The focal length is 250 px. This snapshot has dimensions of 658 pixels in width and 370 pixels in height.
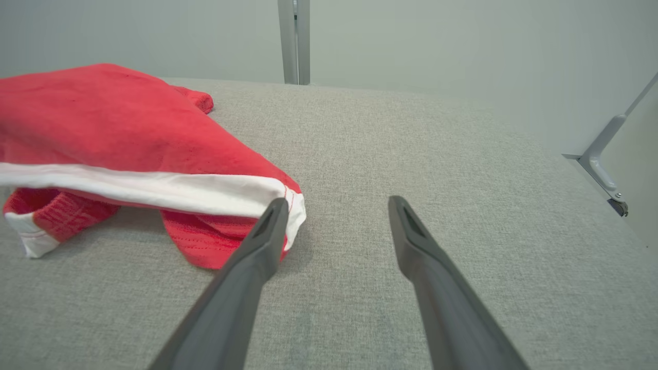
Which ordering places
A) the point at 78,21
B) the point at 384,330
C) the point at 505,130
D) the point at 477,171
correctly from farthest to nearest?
the point at 78,21
the point at 505,130
the point at 477,171
the point at 384,330

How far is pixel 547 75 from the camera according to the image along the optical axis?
0.66 m

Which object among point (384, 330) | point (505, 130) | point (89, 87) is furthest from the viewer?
point (505, 130)

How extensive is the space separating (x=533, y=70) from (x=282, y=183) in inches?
32.27

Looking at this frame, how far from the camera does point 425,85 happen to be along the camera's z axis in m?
0.71

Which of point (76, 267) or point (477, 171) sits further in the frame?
point (477, 171)

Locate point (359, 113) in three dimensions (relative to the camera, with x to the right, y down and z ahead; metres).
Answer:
(0.040, -0.093, 0.334)

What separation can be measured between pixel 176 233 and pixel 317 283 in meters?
0.10

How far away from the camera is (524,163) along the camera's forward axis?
279 millimetres

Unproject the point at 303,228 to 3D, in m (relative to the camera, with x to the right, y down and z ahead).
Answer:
(-0.020, 0.034, 0.195)

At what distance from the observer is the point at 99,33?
645mm

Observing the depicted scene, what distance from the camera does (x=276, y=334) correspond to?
146 millimetres

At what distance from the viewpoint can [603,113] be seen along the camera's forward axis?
0.72 m

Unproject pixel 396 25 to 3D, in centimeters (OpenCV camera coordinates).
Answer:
(16.3, -38.9, 61.5)

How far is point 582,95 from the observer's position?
690 millimetres

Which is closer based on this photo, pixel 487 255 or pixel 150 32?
pixel 487 255

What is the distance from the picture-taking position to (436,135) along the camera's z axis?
0.30 metres

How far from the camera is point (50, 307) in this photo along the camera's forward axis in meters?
0.15

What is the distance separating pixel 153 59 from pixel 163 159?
28.70 inches

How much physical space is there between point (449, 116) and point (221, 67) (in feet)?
2.05

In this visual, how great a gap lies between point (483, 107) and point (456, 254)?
0.29 m

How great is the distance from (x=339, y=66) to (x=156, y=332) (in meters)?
0.69

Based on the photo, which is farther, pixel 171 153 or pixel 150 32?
pixel 150 32
